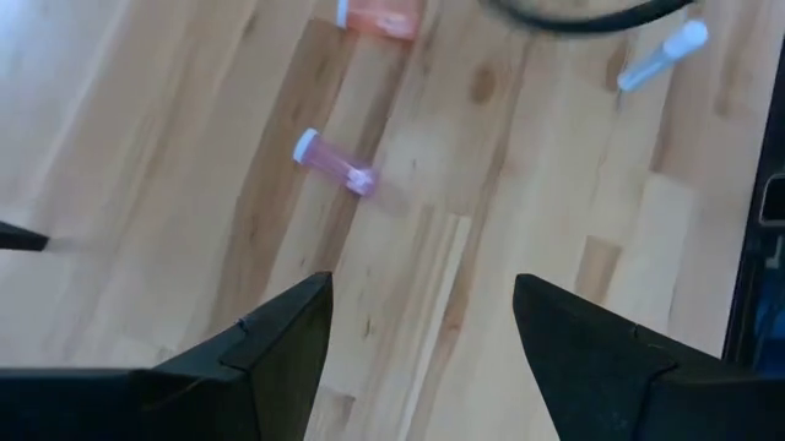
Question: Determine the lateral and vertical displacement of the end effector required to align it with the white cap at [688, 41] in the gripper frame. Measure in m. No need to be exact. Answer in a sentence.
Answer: Relative to where the gripper currently aims, the white cap at [688, 41] lies 0.19 metres to the right and 0.08 metres up.

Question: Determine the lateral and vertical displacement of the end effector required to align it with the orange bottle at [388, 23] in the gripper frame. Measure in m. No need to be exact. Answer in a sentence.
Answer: Relative to where the gripper currently aims, the orange bottle at [388, 23] lies 0.02 metres to the left and 0.10 metres up.

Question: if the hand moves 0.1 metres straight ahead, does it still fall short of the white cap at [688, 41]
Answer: Yes

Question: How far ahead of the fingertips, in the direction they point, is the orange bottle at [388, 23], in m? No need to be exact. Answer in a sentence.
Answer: Projected onto the approach axis, the distance from the fingertips to the orange bottle at [388, 23] comes to 0.27 metres.

